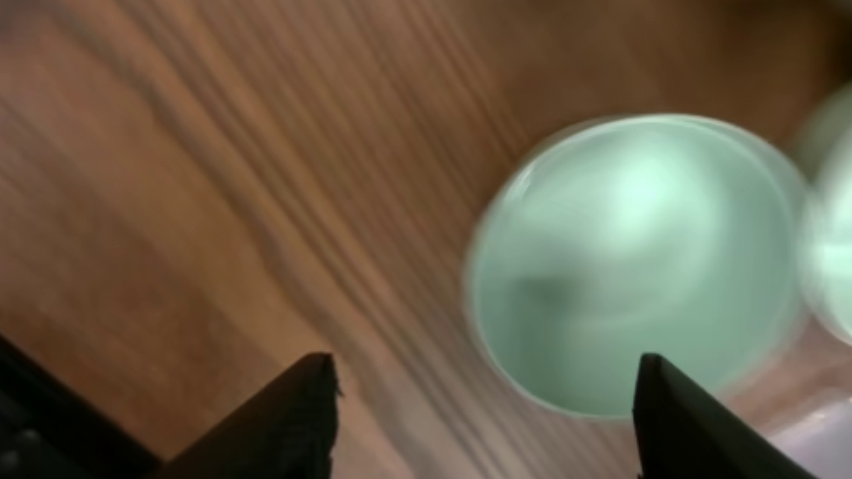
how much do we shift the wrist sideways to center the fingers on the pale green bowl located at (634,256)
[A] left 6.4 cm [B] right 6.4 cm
B
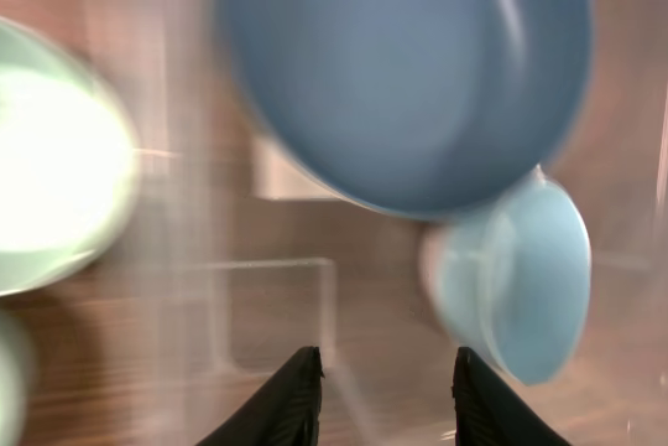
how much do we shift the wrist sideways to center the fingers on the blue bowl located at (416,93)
Right 1.8 cm.
